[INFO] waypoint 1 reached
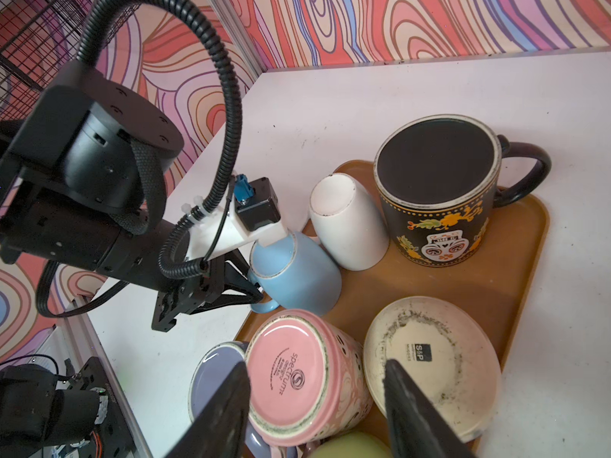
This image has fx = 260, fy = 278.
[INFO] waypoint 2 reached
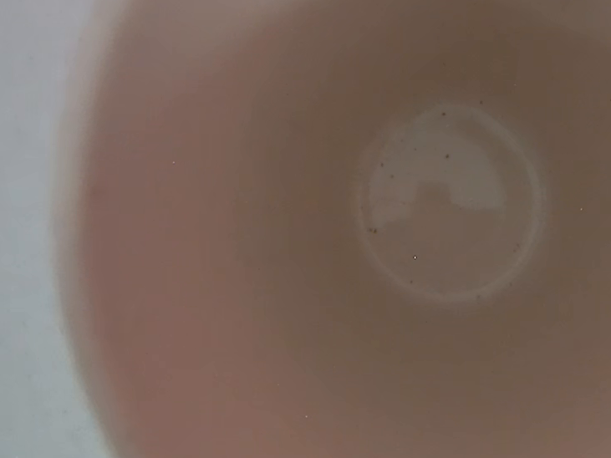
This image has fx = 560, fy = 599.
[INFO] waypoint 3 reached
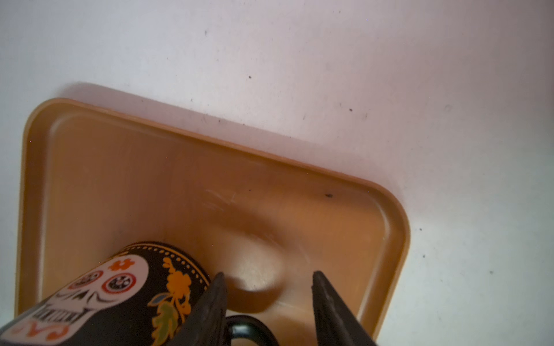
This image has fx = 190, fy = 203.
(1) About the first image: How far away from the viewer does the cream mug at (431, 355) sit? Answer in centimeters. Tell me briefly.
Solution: Approximately 17.7 centimeters.
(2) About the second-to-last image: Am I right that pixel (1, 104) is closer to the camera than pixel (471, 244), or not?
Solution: no
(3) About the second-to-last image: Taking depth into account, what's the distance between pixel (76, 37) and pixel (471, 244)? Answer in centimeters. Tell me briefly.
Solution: Around 11.5 centimeters, point to point.
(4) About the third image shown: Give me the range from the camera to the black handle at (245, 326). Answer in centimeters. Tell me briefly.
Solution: 13.1 centimeters from the camera.
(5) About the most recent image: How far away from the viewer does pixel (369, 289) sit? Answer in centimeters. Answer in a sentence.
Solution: It's 13.6 centimeters away.
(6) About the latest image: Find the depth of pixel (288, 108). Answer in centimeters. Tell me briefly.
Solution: Approximately 12.7 centimeters.
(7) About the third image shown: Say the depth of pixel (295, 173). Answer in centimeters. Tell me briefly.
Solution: Close to 13.0 centimeters.
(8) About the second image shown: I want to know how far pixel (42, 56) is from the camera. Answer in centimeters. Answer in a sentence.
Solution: Its depth is about 16.9 centimeters.
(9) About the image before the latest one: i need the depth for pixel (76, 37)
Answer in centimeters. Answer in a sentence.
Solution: That's 16.7 centimeters.
